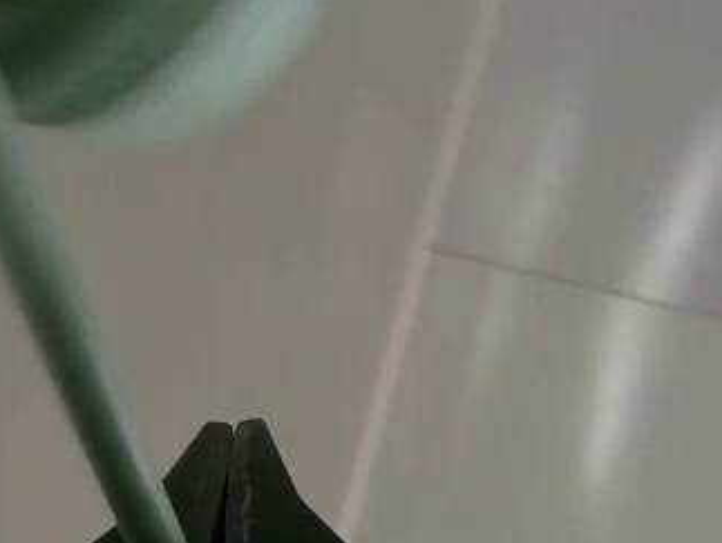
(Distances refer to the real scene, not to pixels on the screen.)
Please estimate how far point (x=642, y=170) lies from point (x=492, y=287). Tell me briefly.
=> The 3D distance between point (x=642, y=170) and point (x=492, y=287) comes to 114 millimetres.
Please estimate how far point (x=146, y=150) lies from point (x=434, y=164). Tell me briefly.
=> The 3D distance between point (x=146, y=150) and point (x=434, y=164) comes to 179 millimetres.
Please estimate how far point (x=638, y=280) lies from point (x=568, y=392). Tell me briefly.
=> The 3D distance between point (x=638, y=280) and point (x=568, y=392) comes to 85 millimetres.
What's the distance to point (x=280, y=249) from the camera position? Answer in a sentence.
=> The distance between the camera and point (x=280, y=249) comes out to 564 millimetres.
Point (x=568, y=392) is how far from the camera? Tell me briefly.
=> Point (x=568, y=392) has a depth from the camera of 602 millimetres.
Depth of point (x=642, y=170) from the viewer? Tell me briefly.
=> Along the camera's viewing axis, point (x=642, y=170) is 568 millimetres out.
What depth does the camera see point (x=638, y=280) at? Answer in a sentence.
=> From where the picture was taken, point (x=638, y=280) is about 584 millimetres away.
